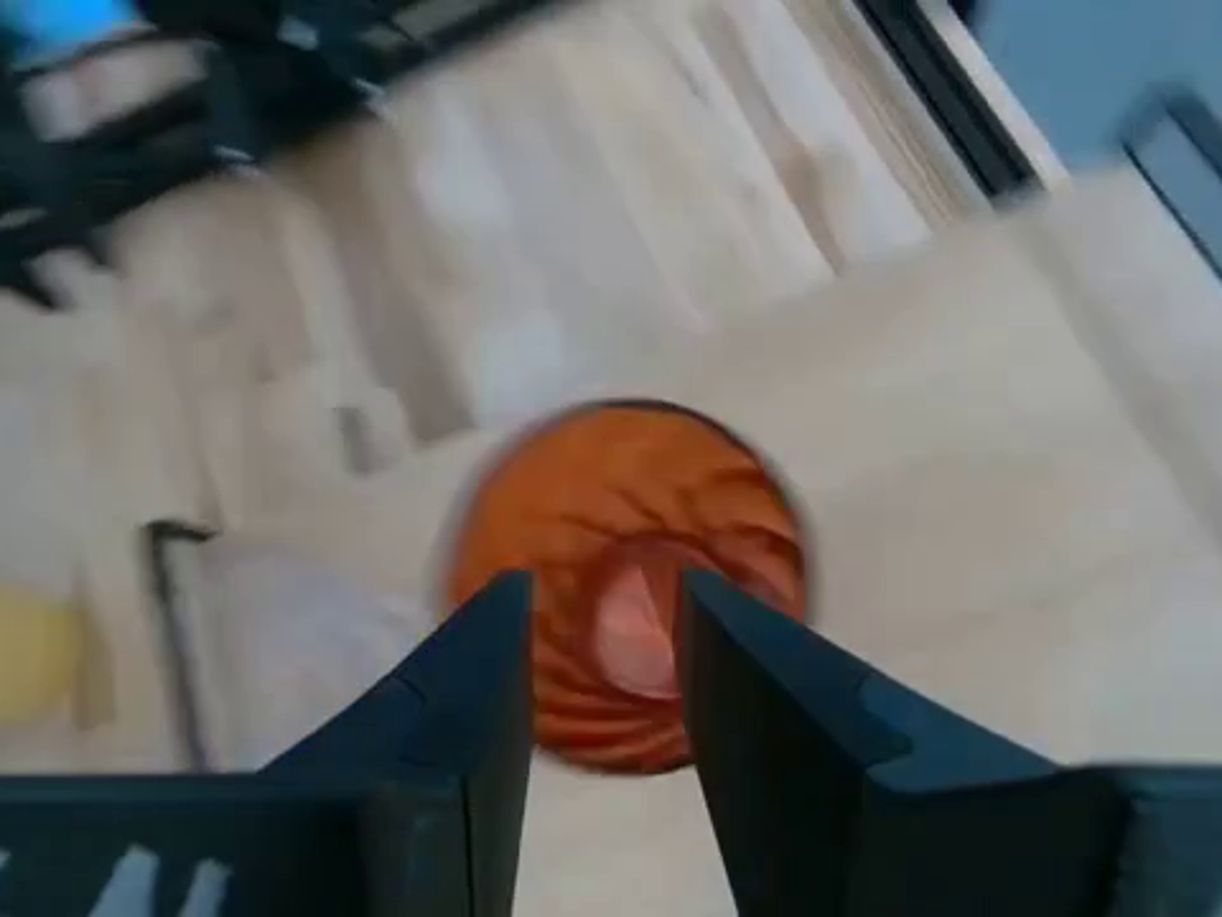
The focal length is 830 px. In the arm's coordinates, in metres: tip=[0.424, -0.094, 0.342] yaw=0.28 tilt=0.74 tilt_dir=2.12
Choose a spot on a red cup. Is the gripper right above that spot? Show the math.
Red cup: pixel (627, 574)
Spot straight below the gripper: (718, 718)
Gap right in the picture ≈ -0.009 m
Gap up in the picture ≈ 0.021 m
Picture right, in the arm's axes = (cos(yaw), sin(yaw)) = (cos(0.28), sin(0.28)) = (0.961, 0.276)
Picture up, in the arm's axes = (-sin(yaw), cos(yaw)) = (-0.276, 0.961)
Move = gap right × picture right + gap up × picture up = -0.009 × (0.961, 0.276) + 0.021 × (-0.276, 0.961) = (-0.014, 0.018) m
Target = tip + move = (0.424, -0.094) + (-0.014, 0.018) = (0.410, -0.076) m
Distance to move = √((-0.014)² + 0.018²) = 0.023 m
Lined up (within 0.02 m)? 0.023 ≥ 0.02, so no
